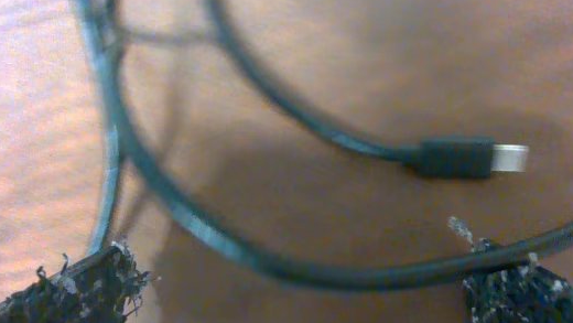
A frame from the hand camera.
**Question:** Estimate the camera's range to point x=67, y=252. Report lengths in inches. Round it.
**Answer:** 5

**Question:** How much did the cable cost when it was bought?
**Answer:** The photo can't show what the cable cost.

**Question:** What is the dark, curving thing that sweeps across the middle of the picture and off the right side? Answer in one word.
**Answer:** Cable

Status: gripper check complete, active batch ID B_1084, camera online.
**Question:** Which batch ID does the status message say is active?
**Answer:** B_1084

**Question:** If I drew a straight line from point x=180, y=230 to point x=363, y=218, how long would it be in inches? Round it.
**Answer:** 2

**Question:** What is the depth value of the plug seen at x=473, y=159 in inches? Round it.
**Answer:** 4

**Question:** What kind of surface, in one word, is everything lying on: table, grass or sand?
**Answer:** Table

